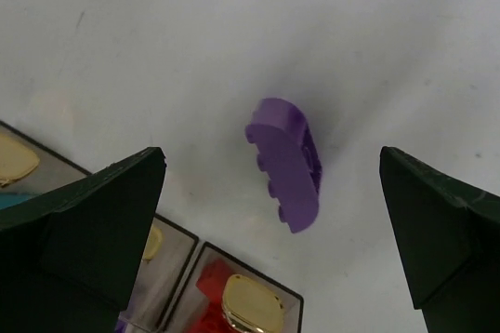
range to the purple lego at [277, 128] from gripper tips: 0.016m
